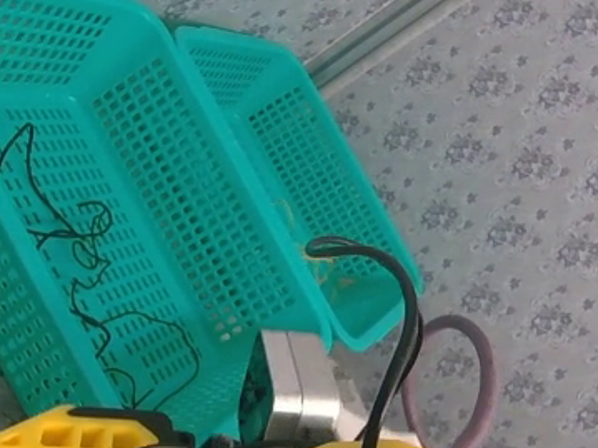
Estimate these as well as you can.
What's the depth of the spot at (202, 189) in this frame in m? About 0.592 meters
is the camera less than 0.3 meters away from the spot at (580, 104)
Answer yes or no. No
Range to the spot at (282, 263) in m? About 0.577 meters
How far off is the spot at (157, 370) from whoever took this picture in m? About 0.535 meters
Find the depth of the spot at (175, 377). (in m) About 0.548 meters
